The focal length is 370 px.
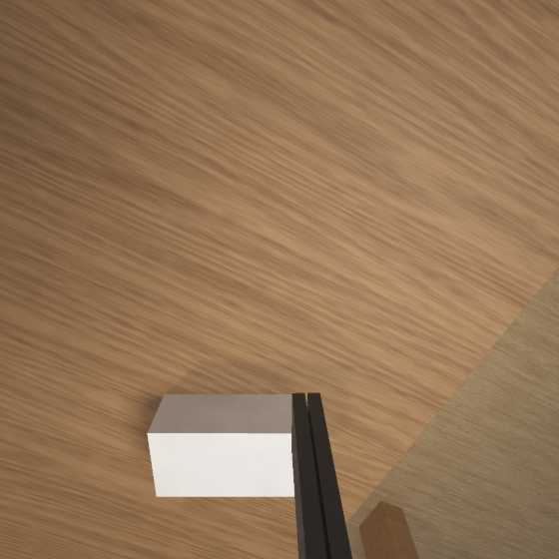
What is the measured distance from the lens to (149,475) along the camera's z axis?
33.6 cm

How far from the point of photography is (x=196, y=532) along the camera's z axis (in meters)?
0.363

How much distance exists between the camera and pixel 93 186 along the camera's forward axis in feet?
0.802

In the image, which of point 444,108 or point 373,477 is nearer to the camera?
point 444,108

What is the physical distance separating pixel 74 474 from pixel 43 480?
0.030 meters

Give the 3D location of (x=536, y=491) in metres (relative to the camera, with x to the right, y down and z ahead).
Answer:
(1.138, 0.939, 1.628)

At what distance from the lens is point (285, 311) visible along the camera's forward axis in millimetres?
279

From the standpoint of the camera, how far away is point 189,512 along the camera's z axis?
353 mm

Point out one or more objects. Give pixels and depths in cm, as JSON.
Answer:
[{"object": "block", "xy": [223, 445], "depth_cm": 26.8}]

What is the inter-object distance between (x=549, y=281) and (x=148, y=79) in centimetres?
146.7

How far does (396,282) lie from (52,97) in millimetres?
257

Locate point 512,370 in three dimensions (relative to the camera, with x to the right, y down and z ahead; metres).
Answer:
(0.888, 0.348, 1.402)

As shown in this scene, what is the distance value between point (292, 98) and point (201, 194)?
8.4 cm

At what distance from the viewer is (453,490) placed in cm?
162.0

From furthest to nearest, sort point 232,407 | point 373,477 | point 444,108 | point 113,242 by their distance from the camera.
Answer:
point 373,477 → point 232,407 → point 113,242 → point 444,108

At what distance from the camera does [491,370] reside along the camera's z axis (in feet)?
4.597

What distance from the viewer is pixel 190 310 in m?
0.278

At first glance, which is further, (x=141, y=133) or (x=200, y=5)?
(x=141, y=133)
